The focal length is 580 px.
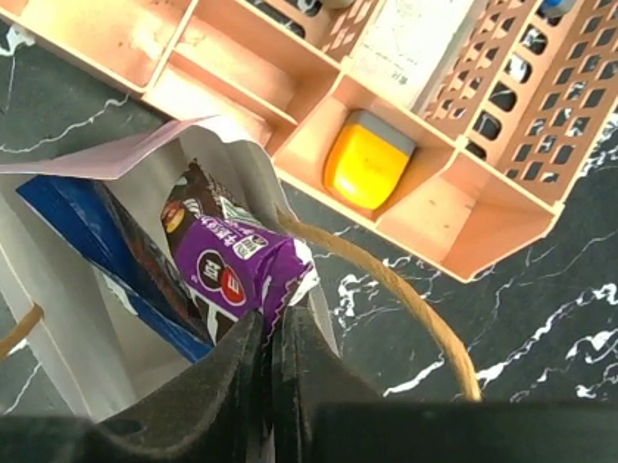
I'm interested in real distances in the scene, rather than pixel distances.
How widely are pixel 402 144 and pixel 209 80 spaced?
12.2cm

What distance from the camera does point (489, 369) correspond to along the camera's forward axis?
46.6cm

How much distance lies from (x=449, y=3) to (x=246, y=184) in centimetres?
25.3

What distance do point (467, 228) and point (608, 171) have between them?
0.455 feet

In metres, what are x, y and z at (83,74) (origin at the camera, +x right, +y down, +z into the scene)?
(-0.135, -0.094, 0.347)

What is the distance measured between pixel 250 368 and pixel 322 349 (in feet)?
0.046

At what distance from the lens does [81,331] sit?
0.195 meters

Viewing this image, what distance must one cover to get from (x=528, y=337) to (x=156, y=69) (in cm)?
36.0

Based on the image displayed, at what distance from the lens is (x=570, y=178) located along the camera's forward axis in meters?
0.356

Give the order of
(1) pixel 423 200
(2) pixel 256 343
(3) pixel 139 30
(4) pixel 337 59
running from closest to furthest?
(2) pixel 256 343 < (4) pixel 337 59 < (3) pixel 139 30 < (1) pixel 423 200

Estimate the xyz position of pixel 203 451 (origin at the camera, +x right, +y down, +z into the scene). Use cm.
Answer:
(-1.1, 2.3, 6.0)

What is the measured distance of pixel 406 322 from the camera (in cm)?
43.8

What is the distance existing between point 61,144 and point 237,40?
124 millimetres

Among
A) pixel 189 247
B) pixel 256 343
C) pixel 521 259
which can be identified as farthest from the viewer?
pixel 521 259

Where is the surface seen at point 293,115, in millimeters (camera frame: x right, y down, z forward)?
(-9, -69, 348)

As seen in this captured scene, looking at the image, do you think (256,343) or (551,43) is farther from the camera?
(551,43)

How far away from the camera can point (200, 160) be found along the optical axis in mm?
195

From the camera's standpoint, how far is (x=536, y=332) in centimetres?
47.4

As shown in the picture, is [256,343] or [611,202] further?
[611,202]

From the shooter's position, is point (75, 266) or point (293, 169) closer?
point (75, 266)

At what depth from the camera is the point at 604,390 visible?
0.506 m

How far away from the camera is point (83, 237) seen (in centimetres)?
18.7

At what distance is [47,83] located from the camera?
0.342 meters
